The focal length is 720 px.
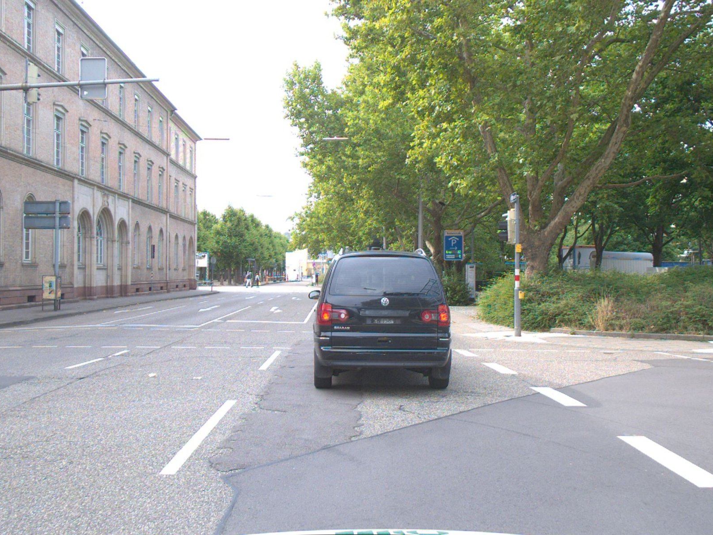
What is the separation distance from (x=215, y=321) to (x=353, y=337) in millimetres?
15458

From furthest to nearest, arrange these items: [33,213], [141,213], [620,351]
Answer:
[141,213] > [33,213] > [620,351]

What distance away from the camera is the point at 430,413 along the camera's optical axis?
760 centimetres

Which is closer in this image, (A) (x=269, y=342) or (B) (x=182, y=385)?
(B) (x=182, y=385)

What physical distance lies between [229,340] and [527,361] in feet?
23.4

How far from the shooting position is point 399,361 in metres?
8.23

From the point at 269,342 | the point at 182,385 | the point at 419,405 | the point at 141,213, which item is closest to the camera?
the point at 419,405

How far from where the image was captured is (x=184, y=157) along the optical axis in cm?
6307

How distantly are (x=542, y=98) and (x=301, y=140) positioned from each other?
81.0 ft

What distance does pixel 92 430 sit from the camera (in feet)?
22.2

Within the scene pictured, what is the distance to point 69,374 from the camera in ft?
34.6

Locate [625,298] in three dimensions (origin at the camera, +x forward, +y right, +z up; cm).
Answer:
(1990, 744, -80)

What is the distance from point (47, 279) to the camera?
93.4 feet

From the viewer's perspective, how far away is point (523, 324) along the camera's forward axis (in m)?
20.1

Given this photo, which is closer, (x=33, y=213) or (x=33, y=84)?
(x=33, y=84)

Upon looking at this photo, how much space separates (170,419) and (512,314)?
14900 mm

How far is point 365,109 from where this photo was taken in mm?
34710

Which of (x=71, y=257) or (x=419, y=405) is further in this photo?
(x=71, y=257)

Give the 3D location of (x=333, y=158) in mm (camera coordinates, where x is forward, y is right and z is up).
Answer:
(44558, -1447, 6458)

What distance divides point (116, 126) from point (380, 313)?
1471 inches

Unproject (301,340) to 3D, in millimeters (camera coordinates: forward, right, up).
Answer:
(17032, -1296, -1647)

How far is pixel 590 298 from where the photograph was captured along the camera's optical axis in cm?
1956

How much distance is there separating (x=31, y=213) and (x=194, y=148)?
38680mm
